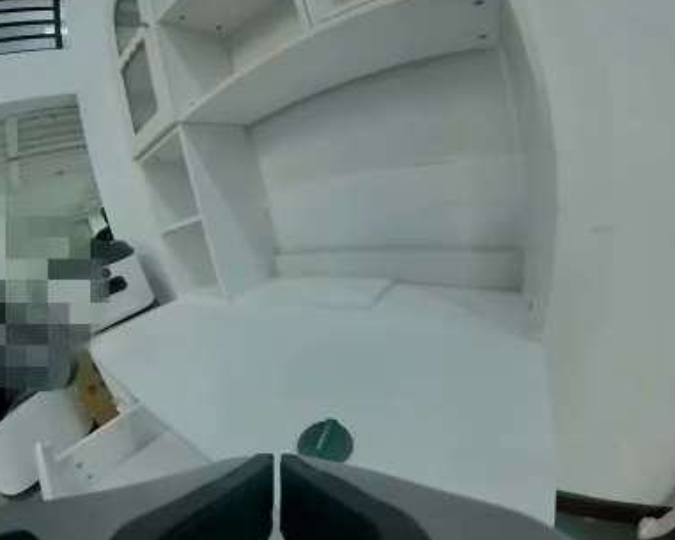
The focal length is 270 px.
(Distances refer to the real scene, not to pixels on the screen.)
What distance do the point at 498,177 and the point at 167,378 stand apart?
2.446 feet

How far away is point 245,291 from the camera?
2.482 ft

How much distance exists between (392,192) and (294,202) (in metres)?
0.291

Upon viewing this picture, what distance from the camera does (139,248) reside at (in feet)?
4.504

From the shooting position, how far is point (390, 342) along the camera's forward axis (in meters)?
0.418

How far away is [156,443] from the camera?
13.78 inches

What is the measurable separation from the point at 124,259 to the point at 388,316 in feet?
4.354

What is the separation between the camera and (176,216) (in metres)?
0.826

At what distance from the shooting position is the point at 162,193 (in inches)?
30.64

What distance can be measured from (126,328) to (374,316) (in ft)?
2.278

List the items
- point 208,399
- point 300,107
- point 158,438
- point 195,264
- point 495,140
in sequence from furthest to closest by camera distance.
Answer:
point 195,264
point 300,107
point 495,140
point 158,438
point 208,399

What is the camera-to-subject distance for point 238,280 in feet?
2.416

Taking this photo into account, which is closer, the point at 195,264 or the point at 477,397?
the point at 477,397

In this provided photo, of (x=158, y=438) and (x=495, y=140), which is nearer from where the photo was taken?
(x=158, y=438)

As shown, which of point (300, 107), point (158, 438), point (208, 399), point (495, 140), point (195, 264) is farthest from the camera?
point (195, 264)

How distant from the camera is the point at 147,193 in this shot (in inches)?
29.08

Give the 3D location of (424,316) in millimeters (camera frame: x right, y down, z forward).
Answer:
(163, 82, 497)

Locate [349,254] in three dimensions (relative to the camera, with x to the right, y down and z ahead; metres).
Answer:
(0.034, -0.043, 0.736)

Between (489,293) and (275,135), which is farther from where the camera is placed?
(275,135)

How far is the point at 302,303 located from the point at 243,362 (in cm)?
23.6

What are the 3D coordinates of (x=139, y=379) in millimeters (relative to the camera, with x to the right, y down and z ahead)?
(-344, 185, 356)

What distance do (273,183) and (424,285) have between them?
20.84 inches

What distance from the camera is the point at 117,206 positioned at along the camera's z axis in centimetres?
138.3
